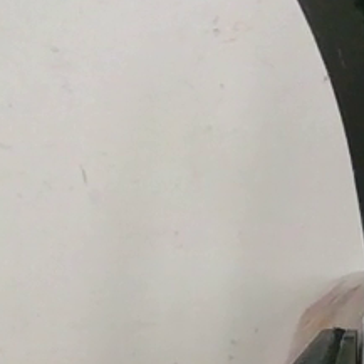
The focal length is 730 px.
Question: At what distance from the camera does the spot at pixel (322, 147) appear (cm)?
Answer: It's roughly 48.2 centimeters from the lens.

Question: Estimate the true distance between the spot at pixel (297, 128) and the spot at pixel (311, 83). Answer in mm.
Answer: 33 millimeters

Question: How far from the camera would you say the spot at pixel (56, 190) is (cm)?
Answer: The camera is 54.3 centimeters from the spot at pixel (56, 190).

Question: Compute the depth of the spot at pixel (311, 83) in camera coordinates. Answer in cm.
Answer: About 49.7 centimeters from the camera.

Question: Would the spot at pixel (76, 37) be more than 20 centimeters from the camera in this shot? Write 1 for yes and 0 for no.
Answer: 1

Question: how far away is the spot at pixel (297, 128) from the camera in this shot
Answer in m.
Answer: It's 0.492 meters away.

